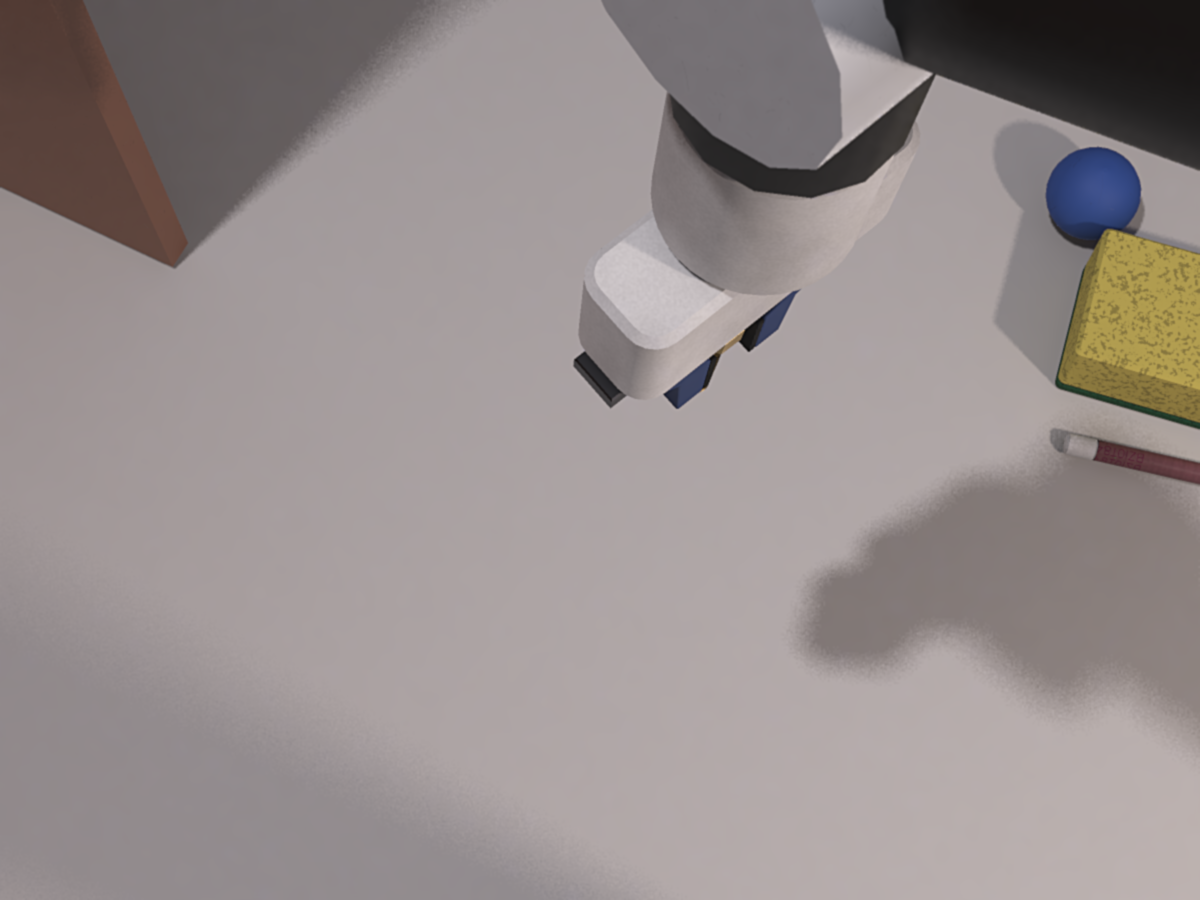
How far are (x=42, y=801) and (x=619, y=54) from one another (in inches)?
17.28

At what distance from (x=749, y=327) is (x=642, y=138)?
1.291ft

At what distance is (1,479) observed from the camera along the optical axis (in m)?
0.818

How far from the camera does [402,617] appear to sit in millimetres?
797

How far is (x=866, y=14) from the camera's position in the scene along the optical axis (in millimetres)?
274

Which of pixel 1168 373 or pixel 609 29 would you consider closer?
pixel 1168 373

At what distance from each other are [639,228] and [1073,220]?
467 mm

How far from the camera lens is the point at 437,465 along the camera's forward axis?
82.2 centimetres

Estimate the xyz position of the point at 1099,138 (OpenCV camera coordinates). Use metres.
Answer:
(0.241, -0.150, 0.885)

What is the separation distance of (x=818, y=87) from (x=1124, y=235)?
0.575m

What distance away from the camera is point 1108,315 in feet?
2.646

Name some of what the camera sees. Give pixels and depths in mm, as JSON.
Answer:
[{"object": "ball", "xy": [1093, 192], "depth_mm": 829}]

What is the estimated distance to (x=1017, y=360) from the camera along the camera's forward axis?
2.765ft

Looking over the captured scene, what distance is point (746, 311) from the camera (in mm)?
443

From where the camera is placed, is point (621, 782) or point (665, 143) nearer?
point (665, 143)

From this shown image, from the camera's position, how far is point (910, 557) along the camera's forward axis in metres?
0.808

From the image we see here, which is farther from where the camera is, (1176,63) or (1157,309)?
(1157,309)

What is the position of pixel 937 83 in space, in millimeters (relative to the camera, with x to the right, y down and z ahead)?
(165, -179, 896)
